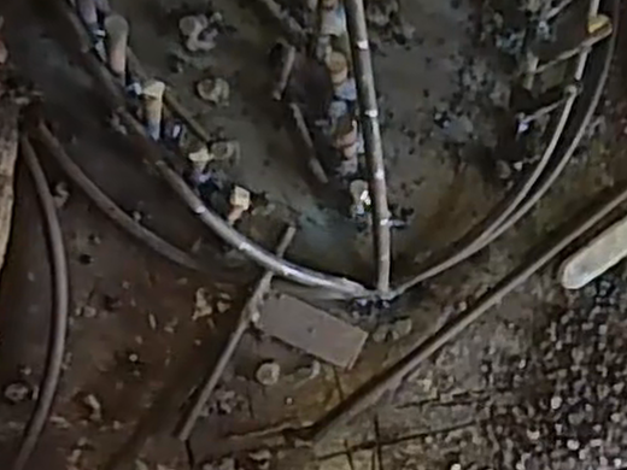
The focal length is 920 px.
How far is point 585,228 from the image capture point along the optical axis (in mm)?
352

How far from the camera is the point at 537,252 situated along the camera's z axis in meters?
0.352

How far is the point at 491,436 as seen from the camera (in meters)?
0.351

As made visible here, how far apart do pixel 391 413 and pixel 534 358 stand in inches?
2.37

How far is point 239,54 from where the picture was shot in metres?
0.341

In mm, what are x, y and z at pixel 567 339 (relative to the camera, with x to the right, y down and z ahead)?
(99, 41, 353)

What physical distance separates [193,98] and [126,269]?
0.067 metres

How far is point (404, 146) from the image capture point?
348mm

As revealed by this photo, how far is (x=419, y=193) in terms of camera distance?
34.8 cm

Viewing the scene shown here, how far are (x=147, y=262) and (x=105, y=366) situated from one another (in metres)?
0.041

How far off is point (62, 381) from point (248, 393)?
66 millimetres

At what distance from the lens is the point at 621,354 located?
13.95 inches

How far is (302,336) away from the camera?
339mm

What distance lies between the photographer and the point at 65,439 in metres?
0.340

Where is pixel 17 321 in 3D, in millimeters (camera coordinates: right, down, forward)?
(-104, 31, 336)

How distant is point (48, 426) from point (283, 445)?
8.4 centimetres

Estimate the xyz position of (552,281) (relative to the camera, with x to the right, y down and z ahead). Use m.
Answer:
(0.093, 0.018, 0.352)
